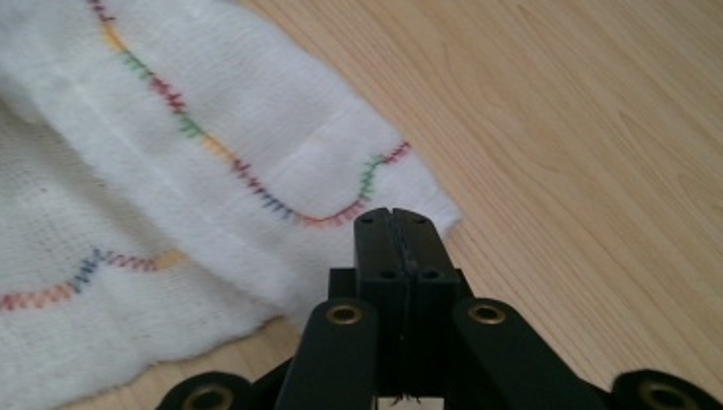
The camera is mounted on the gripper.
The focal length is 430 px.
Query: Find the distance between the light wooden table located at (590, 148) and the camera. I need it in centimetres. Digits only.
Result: 19.3
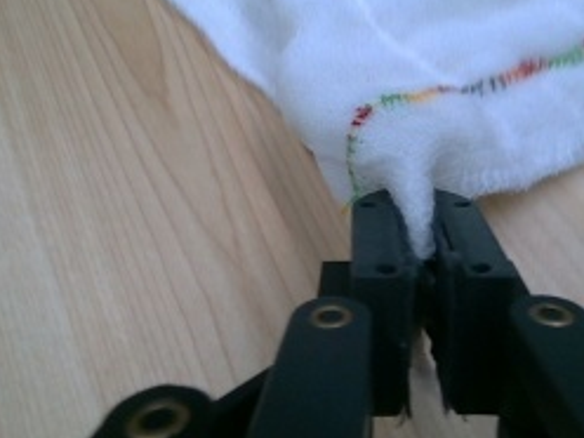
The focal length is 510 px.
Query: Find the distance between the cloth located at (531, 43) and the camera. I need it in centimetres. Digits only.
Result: 13.4
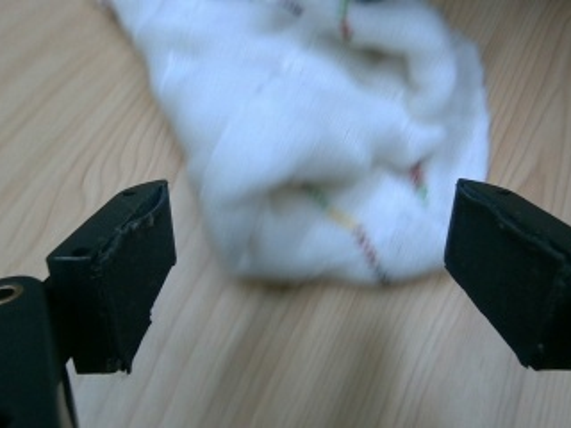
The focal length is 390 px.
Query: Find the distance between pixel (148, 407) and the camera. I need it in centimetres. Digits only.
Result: 11.7
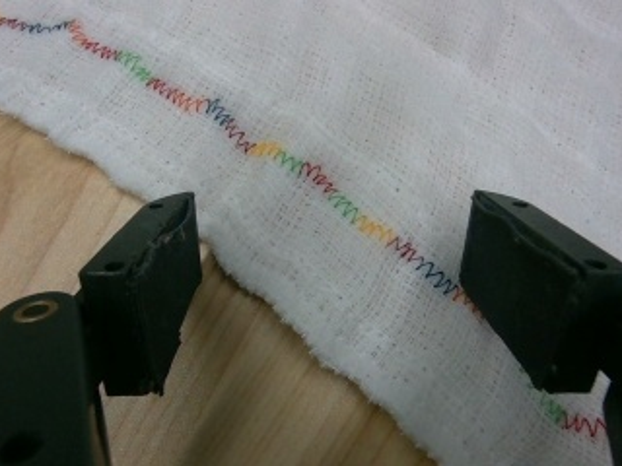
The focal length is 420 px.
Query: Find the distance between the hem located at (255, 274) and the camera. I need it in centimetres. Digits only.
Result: 10.4
